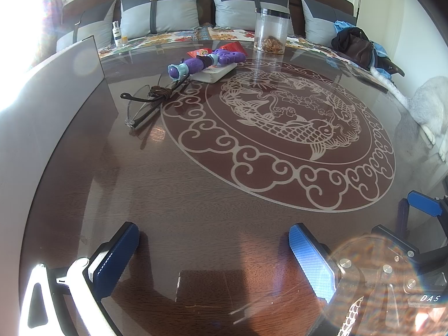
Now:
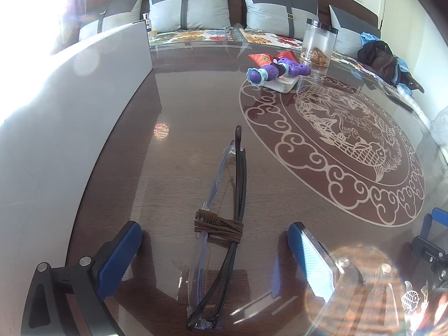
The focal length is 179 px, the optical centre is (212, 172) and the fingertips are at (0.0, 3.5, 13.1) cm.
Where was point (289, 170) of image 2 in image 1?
[187, 155]
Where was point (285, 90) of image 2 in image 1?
[212, 79]
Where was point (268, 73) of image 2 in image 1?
[189, 66]
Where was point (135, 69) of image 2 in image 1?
[83, 83]
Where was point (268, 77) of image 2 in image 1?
[189, 70]
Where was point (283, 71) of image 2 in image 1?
[211, 61]
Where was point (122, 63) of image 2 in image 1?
[68, 81]
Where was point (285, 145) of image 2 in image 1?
[191, 132]
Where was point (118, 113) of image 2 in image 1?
[67, 123]
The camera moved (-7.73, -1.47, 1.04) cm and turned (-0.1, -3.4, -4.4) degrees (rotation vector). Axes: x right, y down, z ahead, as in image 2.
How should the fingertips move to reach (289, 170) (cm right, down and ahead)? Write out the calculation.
Match in image 1: (187, 155)
Lens distortion: small
Without the rotation = (187, 155) rotated by (0.1, 3.4, 4.4) degrees = (199, 153)
Shift in x = 199 - 289 = -90 px
Pixels from centre = 199 - 212 = -13 px
Depth = (focal length × move right - pixels from centre × move ahead) / shift = (179 × (-7.73) - (-13) × 1.04) / (-90) = (-1383.67 - (-13.52)) / (-90) = -1370.15 / (-90) = 15.2 cm
Right of the camera ≈ 6.9 cm
Down from the camera ≈ -0.2 cm
Offset = (right, down, depth) - fingertips = (6.9, -0.2, 15.2) - (0.0, 3.5, 13.1) = (6.9, -3.7, 2.1) cm
Between the fingers? no
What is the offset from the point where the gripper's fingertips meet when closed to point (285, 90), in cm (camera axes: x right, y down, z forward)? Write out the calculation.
Match in image 1: (212, 79)
Lens distortion: too large to triangulate
Depth by eye ≈ 21.3 cm
Right of the camera ≈ 10.0 cm
Down from the camera ≈ -11.4 cm
Offset = (right, down, depth) - fingertips = (10.0, -11.4, 21.3) - (0.0, 3.5, 13.1) = (10.0, -14.9, 8.2) cm
Between the fingers? no
